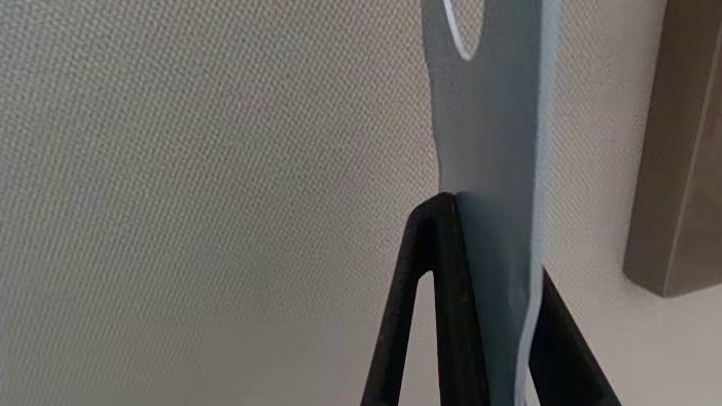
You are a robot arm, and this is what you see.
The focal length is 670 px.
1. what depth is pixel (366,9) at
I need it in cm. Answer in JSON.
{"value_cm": 16.7}
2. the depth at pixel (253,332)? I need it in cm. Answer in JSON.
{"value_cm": 20.8}
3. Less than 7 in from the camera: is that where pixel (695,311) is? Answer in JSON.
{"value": false}
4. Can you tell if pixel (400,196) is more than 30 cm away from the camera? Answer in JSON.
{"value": false}
